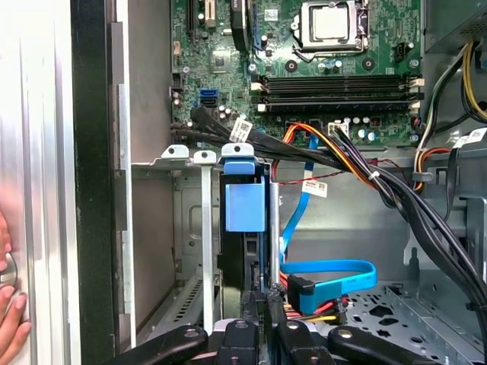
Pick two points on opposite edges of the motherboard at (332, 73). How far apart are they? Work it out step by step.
Actual size ≈ 24.0 cm
Endpoints: (173, 73), (420, 73)
Apparent size = 420 − 173 = 247 px
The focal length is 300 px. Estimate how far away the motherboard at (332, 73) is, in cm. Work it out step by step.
Distance = focal length × actual size / apparent size = 300 × 24.0 / 247 = 29.1 cm
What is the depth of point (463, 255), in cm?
19.6
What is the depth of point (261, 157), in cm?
24.6
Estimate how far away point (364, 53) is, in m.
0.29
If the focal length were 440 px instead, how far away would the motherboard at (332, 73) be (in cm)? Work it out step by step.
Distance = focal length × actual size / apparent size = 440 × 24.0 / 247 = 42.8 cm
